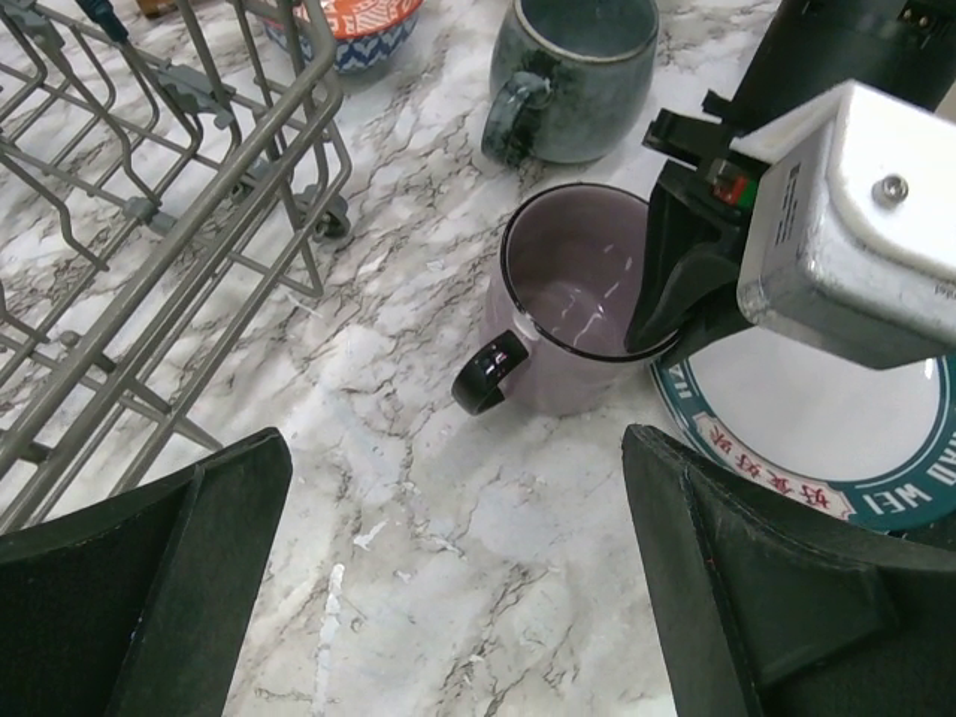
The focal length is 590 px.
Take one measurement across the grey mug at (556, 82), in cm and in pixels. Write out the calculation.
True span ~ 9.3 cm
Edges: (489, 82), (650, 82)
Span in the image = 650 - 489 = 161 px
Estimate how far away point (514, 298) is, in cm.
23.9
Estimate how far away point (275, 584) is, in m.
0.276
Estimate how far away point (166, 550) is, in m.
0.091
